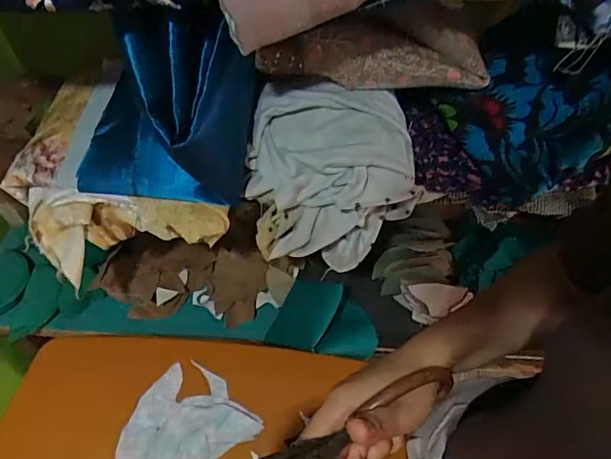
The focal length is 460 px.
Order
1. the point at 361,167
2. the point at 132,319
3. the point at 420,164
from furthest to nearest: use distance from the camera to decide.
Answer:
the point at 132,319
the point at 420,164
the point at 361,167

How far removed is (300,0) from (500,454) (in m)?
0.354

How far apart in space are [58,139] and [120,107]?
0.079 metres

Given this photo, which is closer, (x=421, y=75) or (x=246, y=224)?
(x=421, y=75)

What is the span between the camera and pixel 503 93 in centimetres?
50.7

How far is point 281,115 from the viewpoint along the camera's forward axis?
499 mm

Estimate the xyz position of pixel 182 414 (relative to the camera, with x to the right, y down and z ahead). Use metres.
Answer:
(-0.144, 0.218, 0.539)

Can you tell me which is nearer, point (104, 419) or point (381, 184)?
point (381, 184)

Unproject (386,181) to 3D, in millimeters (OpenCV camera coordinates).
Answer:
(85, -51, 481)

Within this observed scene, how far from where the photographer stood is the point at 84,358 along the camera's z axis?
562 millimetres

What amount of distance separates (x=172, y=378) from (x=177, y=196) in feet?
0.750

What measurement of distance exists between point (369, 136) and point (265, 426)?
0.350m

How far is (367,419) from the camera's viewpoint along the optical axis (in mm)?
264

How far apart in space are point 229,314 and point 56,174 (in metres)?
0.331

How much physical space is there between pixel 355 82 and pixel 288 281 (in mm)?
348

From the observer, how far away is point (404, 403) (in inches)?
11.19

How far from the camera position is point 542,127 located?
48.0cm

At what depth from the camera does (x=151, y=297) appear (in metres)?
0.727

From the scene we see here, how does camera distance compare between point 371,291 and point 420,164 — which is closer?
point 420,164

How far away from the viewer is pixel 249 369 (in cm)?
56.6

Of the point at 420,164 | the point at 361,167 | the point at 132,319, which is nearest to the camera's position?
the point at 361,167

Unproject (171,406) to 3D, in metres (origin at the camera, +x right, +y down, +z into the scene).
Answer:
(-0.160, 0.211, 0.547)

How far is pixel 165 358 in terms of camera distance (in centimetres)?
58.0
